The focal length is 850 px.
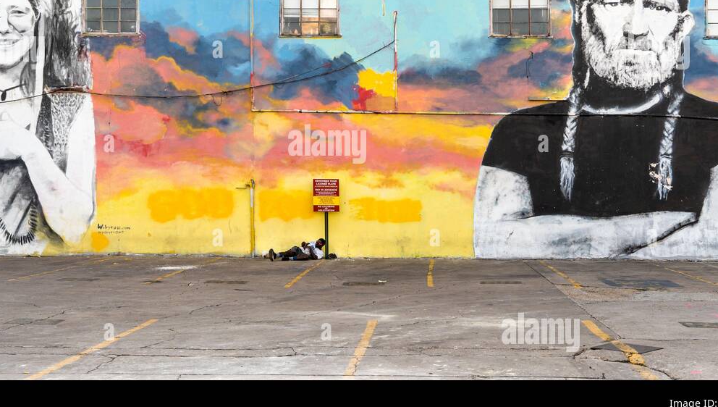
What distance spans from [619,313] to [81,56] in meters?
16.7

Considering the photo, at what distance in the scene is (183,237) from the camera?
2306cm

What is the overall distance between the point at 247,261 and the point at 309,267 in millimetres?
2409

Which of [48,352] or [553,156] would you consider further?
[553,156]

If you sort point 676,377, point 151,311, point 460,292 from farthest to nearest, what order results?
point 460,292 > point 151,311 > point 676,377

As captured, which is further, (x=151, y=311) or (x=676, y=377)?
(x=151, y=311)

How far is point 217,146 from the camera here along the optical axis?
23.1m

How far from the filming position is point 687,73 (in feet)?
75.3

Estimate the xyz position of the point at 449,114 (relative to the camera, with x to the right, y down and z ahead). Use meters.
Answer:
(2.43, -2.40, 22.95)

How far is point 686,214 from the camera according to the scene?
75.1 feet

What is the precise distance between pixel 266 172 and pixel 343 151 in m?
2.16

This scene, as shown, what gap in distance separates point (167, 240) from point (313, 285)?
25.2 feet

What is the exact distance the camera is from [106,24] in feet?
76.8

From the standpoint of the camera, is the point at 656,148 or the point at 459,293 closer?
the point at 459,293

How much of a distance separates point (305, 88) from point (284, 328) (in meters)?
12.6

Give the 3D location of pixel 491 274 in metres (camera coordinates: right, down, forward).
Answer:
(2.96, 1.57, 19.13)

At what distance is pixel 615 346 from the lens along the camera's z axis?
9960 mm

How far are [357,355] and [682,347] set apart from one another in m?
3.75

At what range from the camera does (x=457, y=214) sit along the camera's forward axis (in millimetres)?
22962

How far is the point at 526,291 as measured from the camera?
15696 mm

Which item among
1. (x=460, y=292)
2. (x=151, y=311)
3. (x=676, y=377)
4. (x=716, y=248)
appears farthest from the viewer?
(x=716, y=248)

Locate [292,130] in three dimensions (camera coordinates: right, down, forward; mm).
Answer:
(-1827, -1984, 23024)

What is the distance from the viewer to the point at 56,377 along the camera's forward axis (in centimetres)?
830
